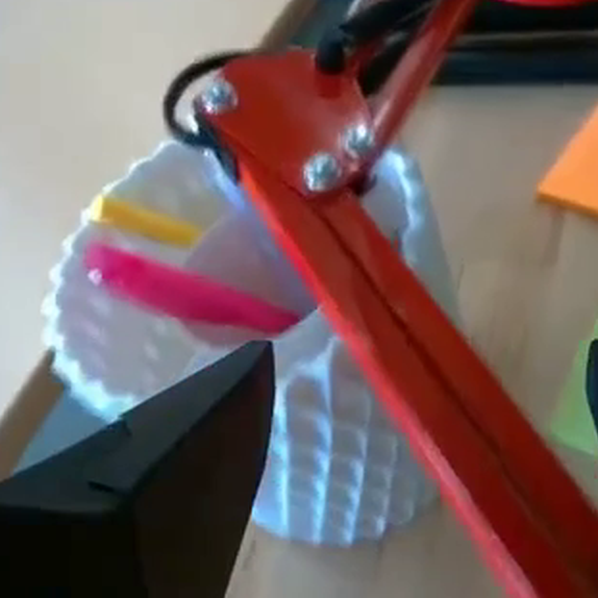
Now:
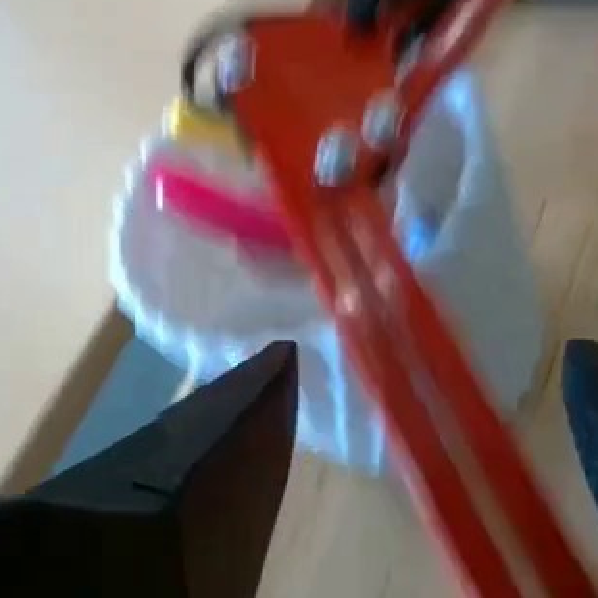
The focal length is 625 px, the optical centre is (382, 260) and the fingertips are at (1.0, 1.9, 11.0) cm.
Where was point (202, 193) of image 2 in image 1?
[143, 266]
